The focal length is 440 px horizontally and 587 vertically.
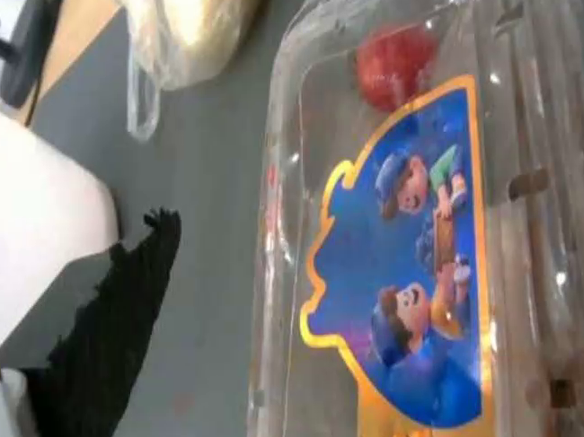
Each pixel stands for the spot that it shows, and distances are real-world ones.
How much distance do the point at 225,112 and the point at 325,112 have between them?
0.373 feet

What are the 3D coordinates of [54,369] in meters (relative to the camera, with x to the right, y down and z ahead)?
(-0.039, 0.019, 0.075)

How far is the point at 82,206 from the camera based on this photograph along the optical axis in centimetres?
29.9

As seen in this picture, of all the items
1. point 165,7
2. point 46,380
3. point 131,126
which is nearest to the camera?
point 46,380

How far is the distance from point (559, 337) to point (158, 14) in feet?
0.739

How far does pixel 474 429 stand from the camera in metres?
0.088

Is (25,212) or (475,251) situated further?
(25,212)

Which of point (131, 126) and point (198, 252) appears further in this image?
point (131, 126)

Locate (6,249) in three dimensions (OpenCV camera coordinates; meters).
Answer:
(-0.153, 0.012, 0.245)

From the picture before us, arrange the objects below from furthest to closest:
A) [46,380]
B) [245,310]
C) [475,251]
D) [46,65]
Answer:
[46,65]
[245,310]
[475,251]
[46,380]

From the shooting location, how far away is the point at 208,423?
0.662 ft

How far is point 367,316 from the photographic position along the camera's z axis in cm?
11.3

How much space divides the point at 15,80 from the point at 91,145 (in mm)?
379

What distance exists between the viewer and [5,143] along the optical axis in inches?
10.71

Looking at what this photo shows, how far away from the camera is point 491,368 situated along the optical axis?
89 mm

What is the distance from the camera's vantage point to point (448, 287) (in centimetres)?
9.9

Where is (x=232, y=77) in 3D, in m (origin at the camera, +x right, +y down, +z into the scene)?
(-0.034, -0.060, 0.252)

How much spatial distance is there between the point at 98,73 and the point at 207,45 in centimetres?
25.9

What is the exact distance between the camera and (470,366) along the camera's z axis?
92 mm

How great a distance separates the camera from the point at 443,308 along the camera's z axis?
0.099 meters

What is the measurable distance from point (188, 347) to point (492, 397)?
16.9 centimetres
